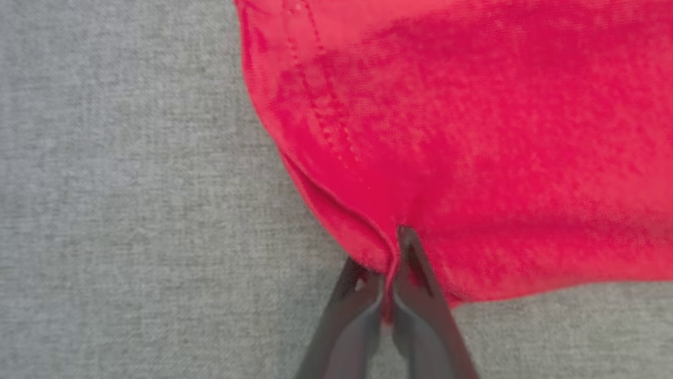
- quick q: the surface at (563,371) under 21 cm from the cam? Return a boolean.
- true
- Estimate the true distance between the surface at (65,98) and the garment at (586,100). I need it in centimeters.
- 14 cm
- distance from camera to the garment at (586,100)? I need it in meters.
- 0.10 m
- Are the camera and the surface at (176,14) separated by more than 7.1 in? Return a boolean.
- false
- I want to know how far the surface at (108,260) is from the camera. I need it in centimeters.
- 11 cm
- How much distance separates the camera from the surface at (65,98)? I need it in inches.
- 4 in
